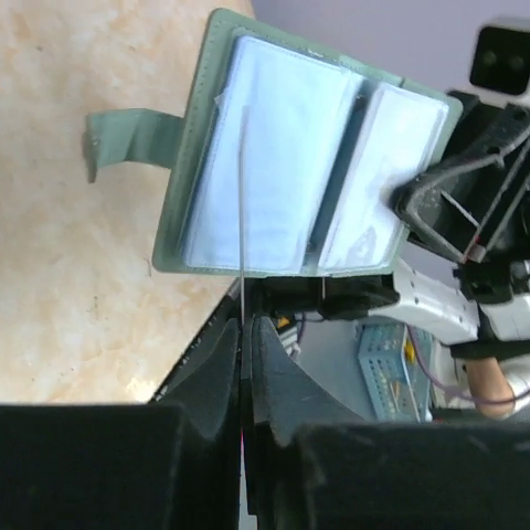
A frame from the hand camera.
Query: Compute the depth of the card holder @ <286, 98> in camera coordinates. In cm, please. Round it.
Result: The card holder @ <286, 98> sits about 19 centimetres away.
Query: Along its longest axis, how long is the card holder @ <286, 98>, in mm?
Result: 92 millimetres end to end.
